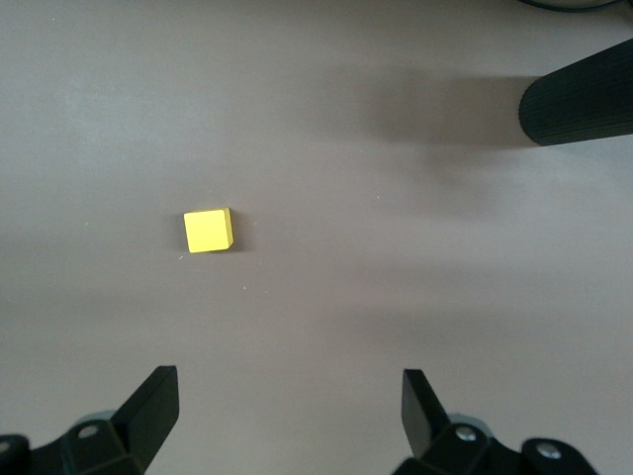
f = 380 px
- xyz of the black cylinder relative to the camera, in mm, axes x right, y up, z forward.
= (276, 144, 402)
